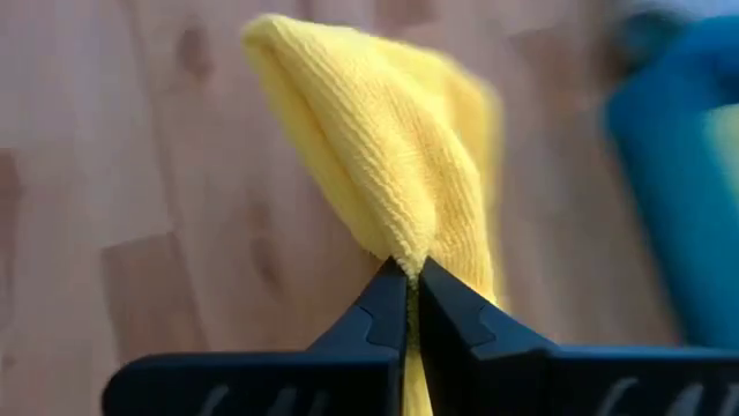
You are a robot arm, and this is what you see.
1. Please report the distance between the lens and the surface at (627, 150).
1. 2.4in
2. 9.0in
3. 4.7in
2
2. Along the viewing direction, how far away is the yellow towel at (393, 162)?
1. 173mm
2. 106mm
2
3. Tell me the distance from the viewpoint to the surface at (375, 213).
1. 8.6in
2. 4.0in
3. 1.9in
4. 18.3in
2
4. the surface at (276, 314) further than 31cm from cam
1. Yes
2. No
2
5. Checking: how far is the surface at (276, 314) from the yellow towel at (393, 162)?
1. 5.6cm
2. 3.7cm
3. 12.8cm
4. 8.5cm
3
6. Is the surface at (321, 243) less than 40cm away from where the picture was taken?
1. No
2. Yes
2
